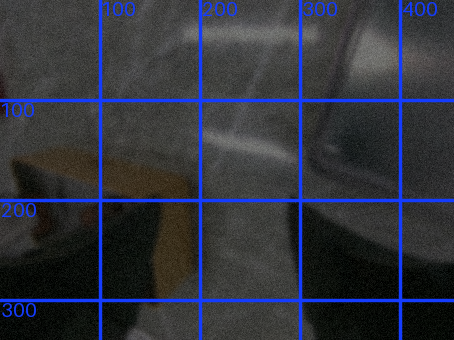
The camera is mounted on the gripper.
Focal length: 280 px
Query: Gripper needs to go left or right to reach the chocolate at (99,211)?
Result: left
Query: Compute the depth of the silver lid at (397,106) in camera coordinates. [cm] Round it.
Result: around 16 centimeters
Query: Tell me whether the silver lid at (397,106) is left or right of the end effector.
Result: right
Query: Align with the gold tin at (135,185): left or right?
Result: left
